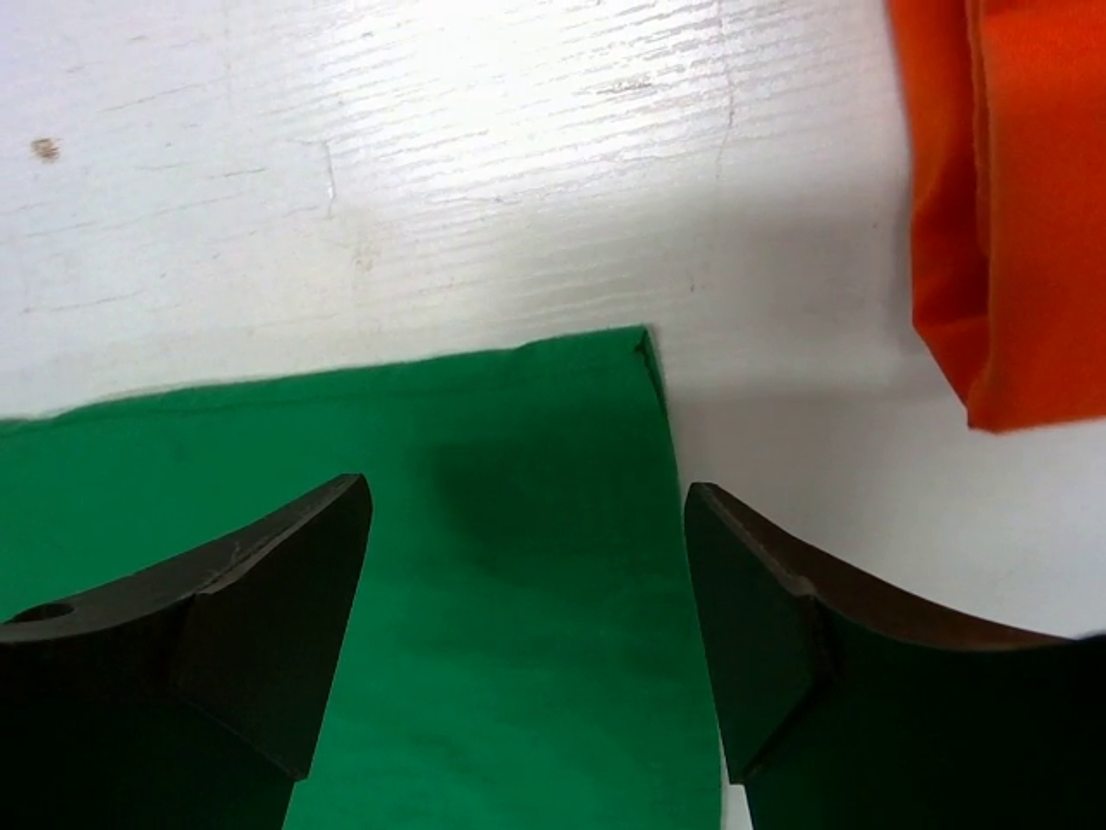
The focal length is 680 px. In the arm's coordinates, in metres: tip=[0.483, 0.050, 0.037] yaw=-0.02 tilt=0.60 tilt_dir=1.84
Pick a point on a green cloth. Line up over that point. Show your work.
Green cloth: pixel (521, 687)
Where the gripper would land: (546, 457)
Error right in the picture ≈ -0.008 m
Error up in the picture ≈ -0.074 m
Picture right, in the arm's axes = (cos(yaw), sin(yaw)) = (cos(-0.02), sin(-0.02)) = (1.000, -0.020)
Picture up, in the arm's axes = (-sin(yaw), cos(yaw)) = (0.020, 1.000)
Move = error right · picture right + error up · picture up = -0.008 · (1.000, -0.020) + (-0.074) · (0.020, 1.000) = (-0.009, -0.074) m
Target = tip + move = (0.483, 0.050) + (-0.009, -0.074) = (0.474, -0.024) m
Distance to move = √((-0.009)² + (-0.074)²) = 0.075 m
Lined up before moving (within 0.02 m)? 0.075 ≥ 0.02, so no
